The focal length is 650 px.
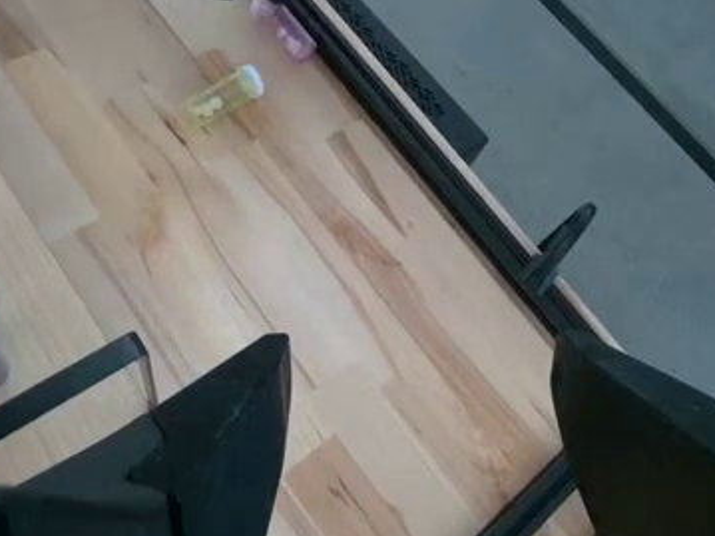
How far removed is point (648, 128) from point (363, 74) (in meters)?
1.649

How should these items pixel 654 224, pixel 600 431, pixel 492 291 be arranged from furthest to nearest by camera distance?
1. pixel 654 224
2. pixel 492 291
3. pixel 600 431

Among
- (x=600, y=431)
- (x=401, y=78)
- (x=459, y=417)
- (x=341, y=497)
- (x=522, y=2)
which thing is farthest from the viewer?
(x=522, y=2)

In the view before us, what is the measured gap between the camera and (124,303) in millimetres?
431

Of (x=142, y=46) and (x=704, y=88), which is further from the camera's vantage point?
(x=704, y=88)

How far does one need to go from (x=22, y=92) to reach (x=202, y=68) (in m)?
0.134

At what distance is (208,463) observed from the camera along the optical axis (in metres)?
0.068

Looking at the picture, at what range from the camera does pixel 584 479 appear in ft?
0.309

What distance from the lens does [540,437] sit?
1.524ft

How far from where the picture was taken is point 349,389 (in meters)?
0.445

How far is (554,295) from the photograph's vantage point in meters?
0.496

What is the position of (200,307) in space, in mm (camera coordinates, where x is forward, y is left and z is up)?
(443, 106, -27)

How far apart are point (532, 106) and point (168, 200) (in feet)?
5.174

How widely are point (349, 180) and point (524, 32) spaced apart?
1.691 metres

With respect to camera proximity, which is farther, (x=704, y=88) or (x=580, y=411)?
(x=704, y=88)

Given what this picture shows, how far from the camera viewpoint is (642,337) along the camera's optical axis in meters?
1.584

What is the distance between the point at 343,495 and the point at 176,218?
22.2 cm

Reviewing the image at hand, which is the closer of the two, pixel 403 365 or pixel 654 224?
pixel 403 365

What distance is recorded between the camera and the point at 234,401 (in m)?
0.079

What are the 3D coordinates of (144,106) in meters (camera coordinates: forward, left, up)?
(0.497, 0.163, 0.124)

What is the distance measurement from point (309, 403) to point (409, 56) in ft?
2.199

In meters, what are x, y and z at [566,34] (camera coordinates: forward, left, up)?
(2.021, -0.664, 0.740)

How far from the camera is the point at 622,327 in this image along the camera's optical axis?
1584 millimetres
